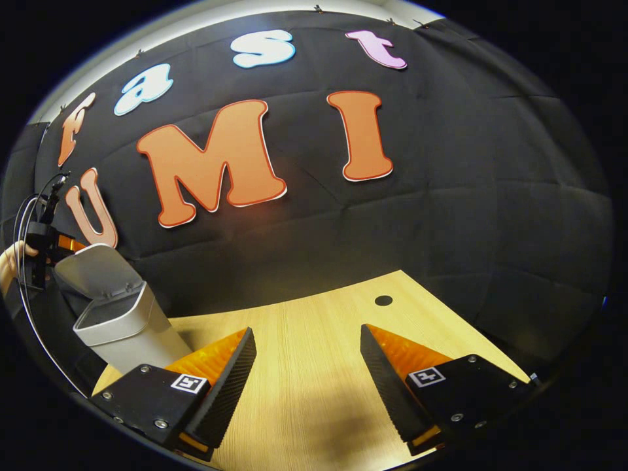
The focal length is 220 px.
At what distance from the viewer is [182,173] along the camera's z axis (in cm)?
41.1

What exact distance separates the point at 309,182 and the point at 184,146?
12.98 inches

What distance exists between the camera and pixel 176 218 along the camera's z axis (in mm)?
443

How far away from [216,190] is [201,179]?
1.97 inches

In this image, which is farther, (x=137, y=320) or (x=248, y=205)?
(x=248, y=205)

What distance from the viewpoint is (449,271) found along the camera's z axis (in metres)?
0.650

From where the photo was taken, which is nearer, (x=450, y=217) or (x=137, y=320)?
(x=137, y=320)

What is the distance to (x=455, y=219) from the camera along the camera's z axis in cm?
59.1

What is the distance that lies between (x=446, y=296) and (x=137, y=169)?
3.724ft

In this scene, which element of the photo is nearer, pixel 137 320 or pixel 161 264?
pixel 137 320

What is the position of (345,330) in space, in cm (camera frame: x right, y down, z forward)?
(7.6, 24.8, 44.1)

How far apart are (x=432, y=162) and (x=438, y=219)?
203mm

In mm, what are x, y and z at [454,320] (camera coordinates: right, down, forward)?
(330, 217, 368)

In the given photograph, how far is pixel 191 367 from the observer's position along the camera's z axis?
74 millimetres

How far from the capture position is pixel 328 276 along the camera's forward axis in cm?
59.2

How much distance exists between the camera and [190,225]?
45.9cm

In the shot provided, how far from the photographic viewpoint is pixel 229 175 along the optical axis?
43.7 cm

